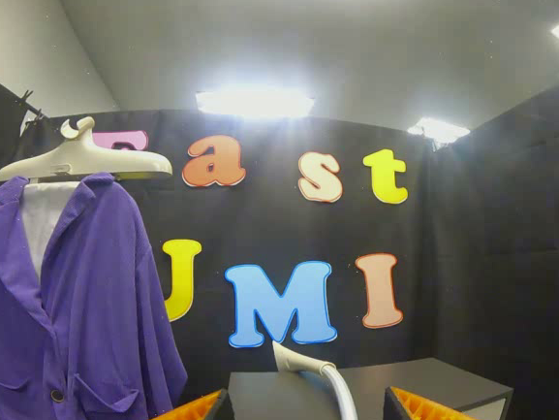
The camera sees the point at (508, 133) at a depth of 0.8 meters.
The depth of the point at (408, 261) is 1.1 meters.
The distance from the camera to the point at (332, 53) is 2.9 meters.
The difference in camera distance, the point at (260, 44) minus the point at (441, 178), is 1.6 meters.
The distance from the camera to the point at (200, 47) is 2.9 meters.
